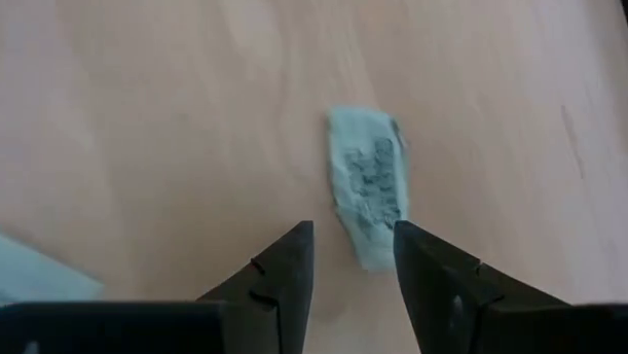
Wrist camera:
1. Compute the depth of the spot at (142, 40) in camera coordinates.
In this image, the depth of the spot at (142, 40) is roughly 10.3cm.
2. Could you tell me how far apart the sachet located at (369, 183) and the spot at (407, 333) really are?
The actual distance between the sachet located at (369, 183) and the spot at (407, 333) is close to 5.6cm.
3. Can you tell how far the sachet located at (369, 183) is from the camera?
The distance between the camera and the sachet located at (369, 183) comes out to 11.9cm.
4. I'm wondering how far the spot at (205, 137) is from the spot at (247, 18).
The distance separating the spot at (247, 18) and the spot at (205, 137) is roughly 4.4cm.
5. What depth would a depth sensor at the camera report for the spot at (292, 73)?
The z-distance from the camera to the spot at (292, 73) is 11.6cm.
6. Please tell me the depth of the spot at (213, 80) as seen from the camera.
The distance between the camera and the spot at (213, 80) comes out to 10.8cm.
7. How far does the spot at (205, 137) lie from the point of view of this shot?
Relative to the camera, the spot at (205, 137) sits at a depth of 10.6cm.
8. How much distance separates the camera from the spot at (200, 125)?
From the look of it, the spot at (200, 125) is 10.6cm from the camera.
